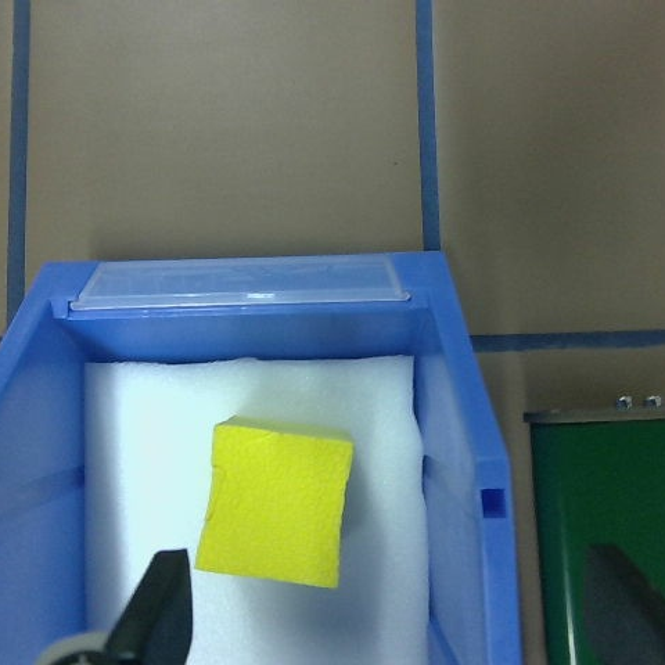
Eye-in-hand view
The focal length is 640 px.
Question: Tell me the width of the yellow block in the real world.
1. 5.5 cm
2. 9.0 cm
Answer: 1

